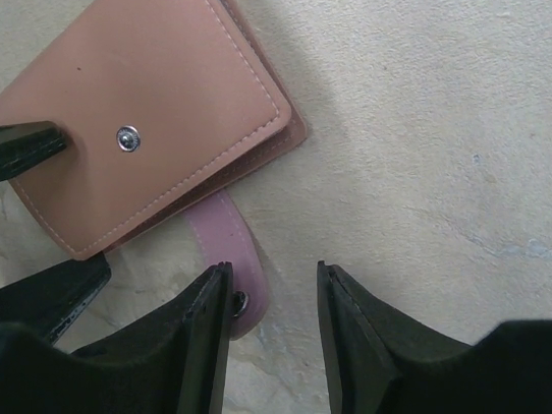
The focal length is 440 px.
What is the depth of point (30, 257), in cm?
20.5
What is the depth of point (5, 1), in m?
0.178
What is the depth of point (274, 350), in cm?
18.1
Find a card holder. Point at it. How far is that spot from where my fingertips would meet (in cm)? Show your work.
Where the fingertips would meet: pixel (273, 283), depth ≈ 14.6 cm
Card holder: pixel (154, 82), depth ≈ 14.0 cm
Ahead = object depth - fingertip depth = 14.0 - 14.6 = -0.6 cm
Right of the fingertips ≈ -3.8 cm
Down from the fingertips ≈ -6.5 cm
Distance = √(ahead² + right² + down²) = √((-0.6)² + (-3.8)² + (-6.5)²) = 7.6 cm
